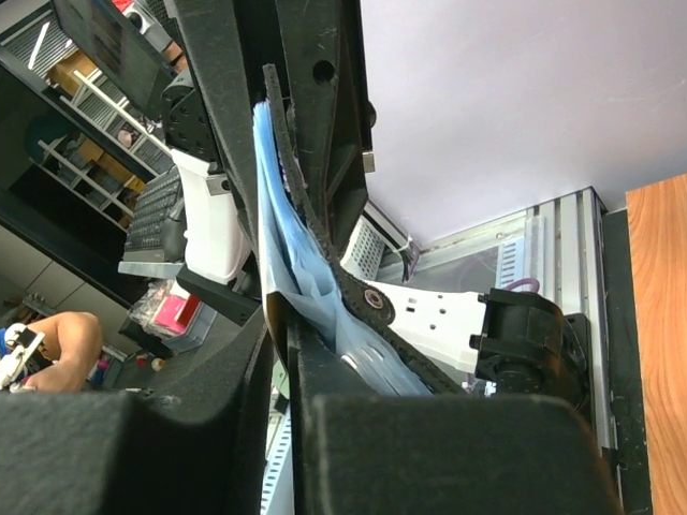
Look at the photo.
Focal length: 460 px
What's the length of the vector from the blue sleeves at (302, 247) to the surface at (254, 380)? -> Best guess: 3.2 cm.
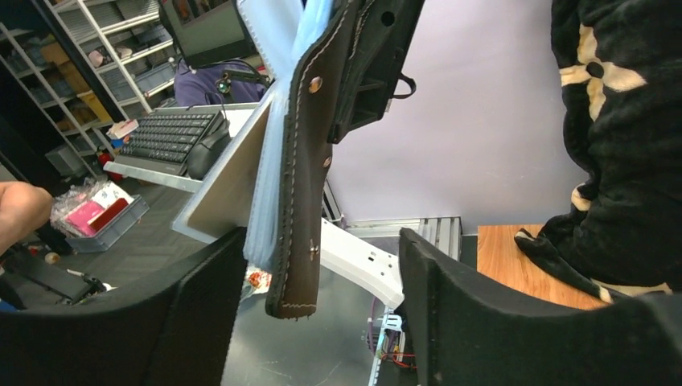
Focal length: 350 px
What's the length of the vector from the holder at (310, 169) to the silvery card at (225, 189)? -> Best guess: 3.2 cm.
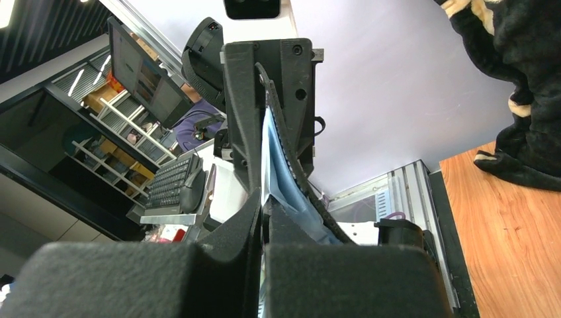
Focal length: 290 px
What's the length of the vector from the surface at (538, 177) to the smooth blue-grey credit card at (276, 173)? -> Best guess: 56.0 cm.
